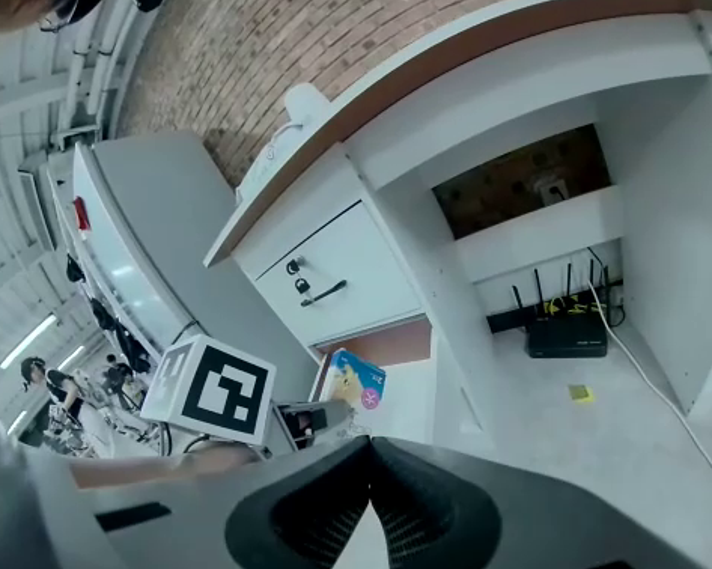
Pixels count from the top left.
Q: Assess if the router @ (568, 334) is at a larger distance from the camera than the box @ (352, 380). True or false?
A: True
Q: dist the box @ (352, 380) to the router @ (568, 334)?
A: Best guess: 76.1 centimetres.
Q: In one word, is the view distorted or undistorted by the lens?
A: Distorted
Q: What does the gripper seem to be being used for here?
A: Handling something at a drawer
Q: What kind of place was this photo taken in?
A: It looks like a large indoor workspace with a brick-patterned wall and white furniture.
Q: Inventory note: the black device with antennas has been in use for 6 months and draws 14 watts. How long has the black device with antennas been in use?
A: 6 months
